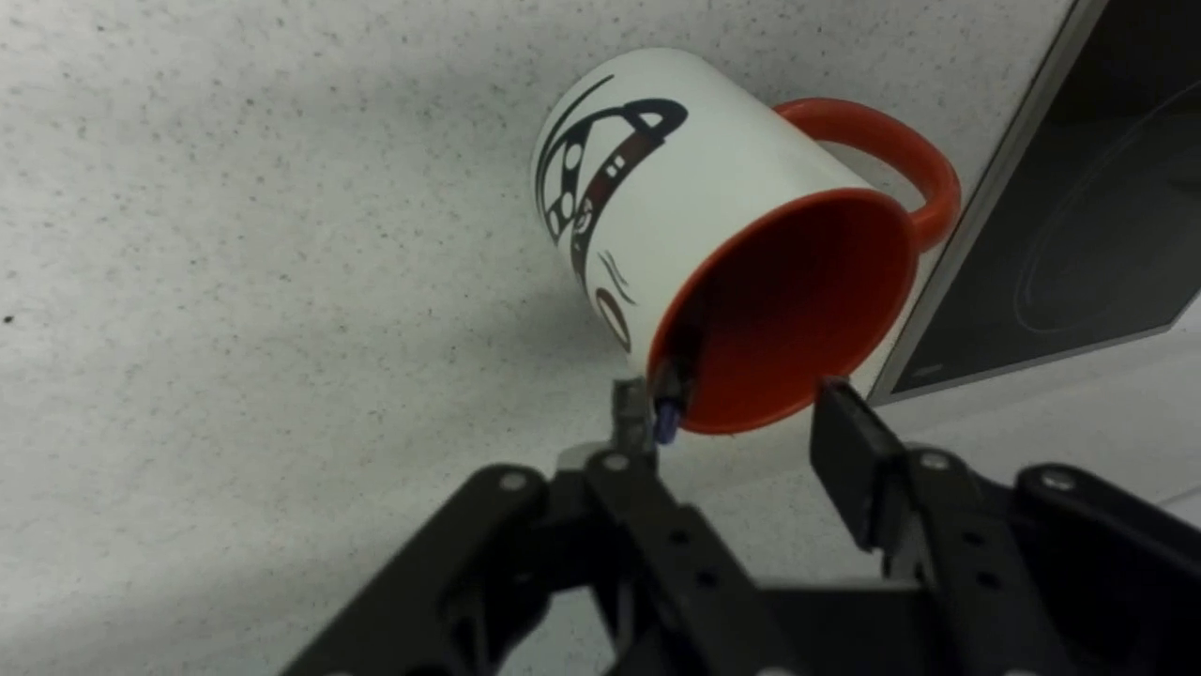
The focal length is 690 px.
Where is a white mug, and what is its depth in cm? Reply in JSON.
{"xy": [710, 219], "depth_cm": 16.2}
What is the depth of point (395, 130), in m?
0.207
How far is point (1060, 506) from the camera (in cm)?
11.1
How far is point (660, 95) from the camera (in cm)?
19.7
